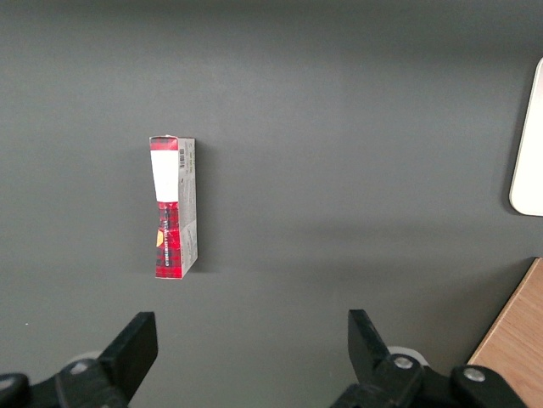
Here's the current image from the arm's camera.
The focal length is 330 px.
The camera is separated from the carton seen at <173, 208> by eighteen inches.
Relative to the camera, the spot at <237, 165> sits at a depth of twenty-one inches.
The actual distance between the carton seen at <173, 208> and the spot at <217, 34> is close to eleven inches.
